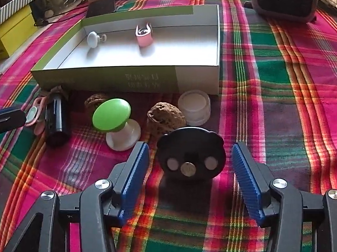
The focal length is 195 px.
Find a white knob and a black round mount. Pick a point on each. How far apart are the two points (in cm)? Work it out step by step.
White knob: at (93, 39), depth ≈ 26.2 cm
Black round mount: at (190, 157), depth ≈ 12.3 cm
Gap across the image ≈ 19.3 cm
Depth gap = 26.2 - 12.3 = 13.9 cm
Total distance = √(gap across the image² + depth gap²) = √(19.3² + 13.9²) = 23.8 cm
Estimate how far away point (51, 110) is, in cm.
16.3
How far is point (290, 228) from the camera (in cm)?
4.8
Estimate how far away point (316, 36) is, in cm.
25.5
